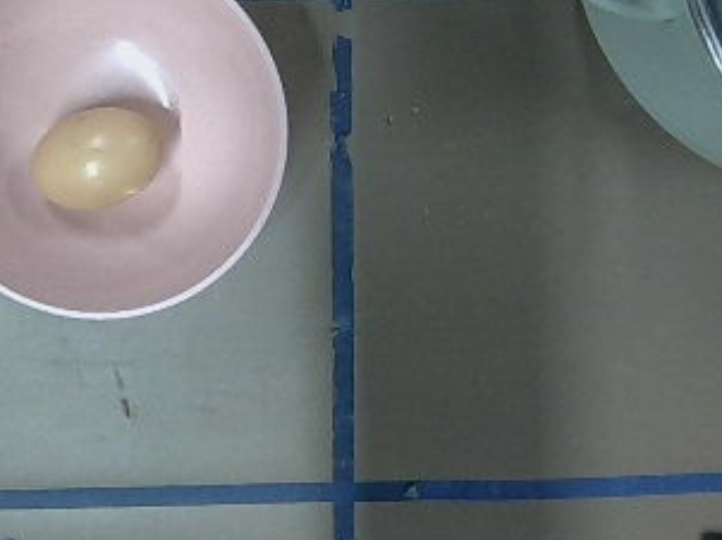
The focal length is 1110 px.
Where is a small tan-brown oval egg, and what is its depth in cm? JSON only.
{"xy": [101, 154], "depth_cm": 46.4}
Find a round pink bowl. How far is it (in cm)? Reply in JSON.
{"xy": [75, 25], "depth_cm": 48.1}
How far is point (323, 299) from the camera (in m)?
0.511
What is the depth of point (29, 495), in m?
0.525
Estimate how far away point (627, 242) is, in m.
0.507
